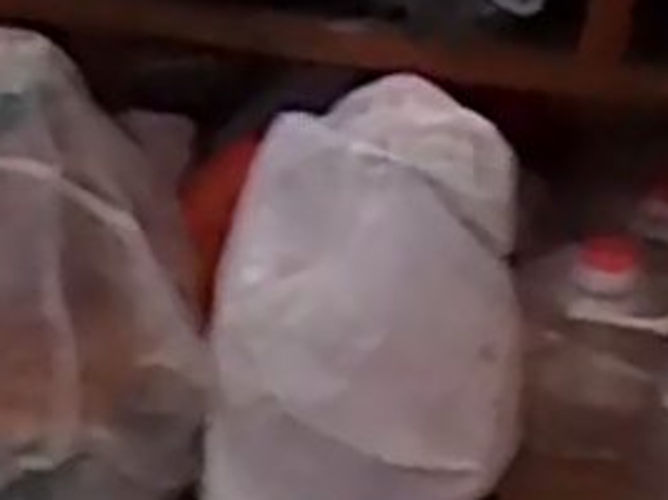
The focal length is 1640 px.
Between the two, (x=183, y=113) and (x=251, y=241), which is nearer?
(x=251, y=241)

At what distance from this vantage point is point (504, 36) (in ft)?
4.254

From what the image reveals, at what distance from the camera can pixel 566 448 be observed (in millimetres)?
1257

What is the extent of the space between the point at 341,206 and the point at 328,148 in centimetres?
3.9

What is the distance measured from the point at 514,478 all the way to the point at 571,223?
35.6cm

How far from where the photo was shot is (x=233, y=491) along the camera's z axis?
114.4 cm

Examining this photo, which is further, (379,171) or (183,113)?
(183,113)

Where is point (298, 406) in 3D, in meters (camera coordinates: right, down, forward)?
(-0.023, 0.105, 1.103)

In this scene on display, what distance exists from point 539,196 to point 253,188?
487 millimetres

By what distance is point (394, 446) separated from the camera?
110.0cm

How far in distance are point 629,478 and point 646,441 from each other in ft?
0.145

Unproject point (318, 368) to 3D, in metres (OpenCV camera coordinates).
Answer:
(-0.010, 0.078, 1.076)

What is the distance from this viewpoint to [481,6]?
1270 millimetres

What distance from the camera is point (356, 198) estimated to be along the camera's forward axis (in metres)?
1.032

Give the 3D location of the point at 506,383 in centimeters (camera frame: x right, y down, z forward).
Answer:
(12.1, 9.3, 114.4)

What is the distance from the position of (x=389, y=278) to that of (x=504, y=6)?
31.7cm

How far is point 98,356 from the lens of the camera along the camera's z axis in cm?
115.3

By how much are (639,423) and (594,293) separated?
4.64 inches

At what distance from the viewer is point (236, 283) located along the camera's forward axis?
1101mm

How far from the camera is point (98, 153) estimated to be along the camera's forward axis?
1.157 metres

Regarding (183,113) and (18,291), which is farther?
(183,113)
